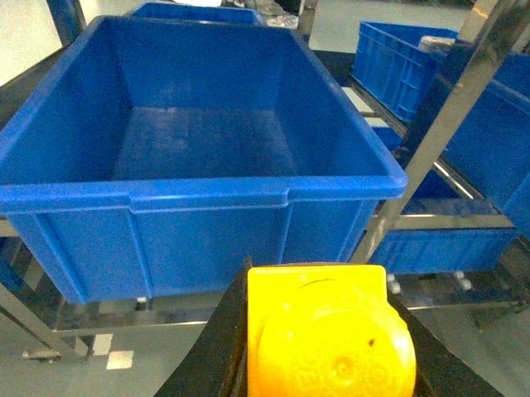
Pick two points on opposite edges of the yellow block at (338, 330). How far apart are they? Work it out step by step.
Real span: about 3.2 cm
Edge pixels: (248, 330), (408, 330)
Span in the image = 408 - 248 = 160 px
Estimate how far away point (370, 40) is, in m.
0.89
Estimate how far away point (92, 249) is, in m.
0.29
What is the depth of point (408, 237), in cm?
81.9
